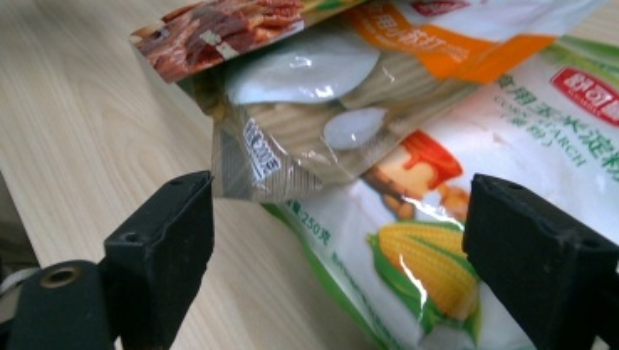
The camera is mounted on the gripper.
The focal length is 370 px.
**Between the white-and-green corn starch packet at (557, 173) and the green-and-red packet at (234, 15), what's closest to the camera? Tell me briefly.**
It's the white-and-green corn starch packet.

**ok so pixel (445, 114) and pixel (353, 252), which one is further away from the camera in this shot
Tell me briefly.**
The more distant is pixel (445, 114).

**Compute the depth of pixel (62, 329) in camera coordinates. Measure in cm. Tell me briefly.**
I'd estimate 5.0 cm.

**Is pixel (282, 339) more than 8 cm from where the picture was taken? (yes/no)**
Yes.

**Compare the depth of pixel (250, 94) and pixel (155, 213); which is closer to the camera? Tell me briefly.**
Pixel (155, 213) is nearer the lens.

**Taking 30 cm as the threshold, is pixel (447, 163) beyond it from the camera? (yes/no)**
No.

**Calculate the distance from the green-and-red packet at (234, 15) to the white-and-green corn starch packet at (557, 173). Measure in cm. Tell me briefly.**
Somewhere around 18.6 cm.

